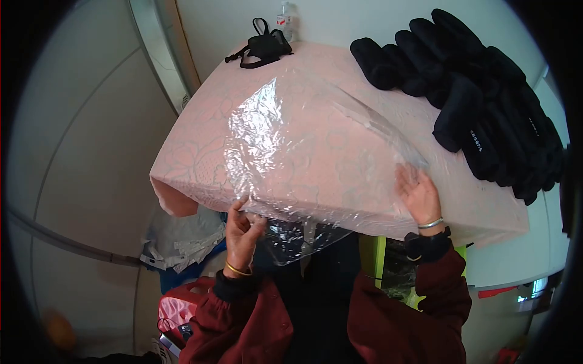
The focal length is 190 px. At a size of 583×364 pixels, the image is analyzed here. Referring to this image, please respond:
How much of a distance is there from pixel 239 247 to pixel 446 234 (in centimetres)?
41.5

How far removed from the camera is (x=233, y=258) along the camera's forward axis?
319 mm

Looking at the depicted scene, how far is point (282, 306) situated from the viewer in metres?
0.292

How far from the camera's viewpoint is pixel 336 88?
0.516 metres

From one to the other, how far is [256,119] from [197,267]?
95.0cm

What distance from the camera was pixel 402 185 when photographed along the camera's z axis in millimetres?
357

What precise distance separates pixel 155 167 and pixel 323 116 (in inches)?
18.32

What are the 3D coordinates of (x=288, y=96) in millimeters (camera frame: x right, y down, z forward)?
(-7, -272, 492)

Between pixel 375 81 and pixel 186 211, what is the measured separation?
777 millimetres

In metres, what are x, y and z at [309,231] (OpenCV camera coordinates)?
(0.035, 0.078, 0.345)

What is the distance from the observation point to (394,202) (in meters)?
0.361

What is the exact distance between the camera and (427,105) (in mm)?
532

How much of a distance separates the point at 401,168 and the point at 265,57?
1.950ft

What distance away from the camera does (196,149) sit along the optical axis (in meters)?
0.412

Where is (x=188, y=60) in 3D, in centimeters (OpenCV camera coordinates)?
(-60.4, -77.1, 77.5)

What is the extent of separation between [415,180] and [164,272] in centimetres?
124.9

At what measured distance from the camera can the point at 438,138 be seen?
1.432 ft

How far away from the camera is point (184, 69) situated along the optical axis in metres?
0.845
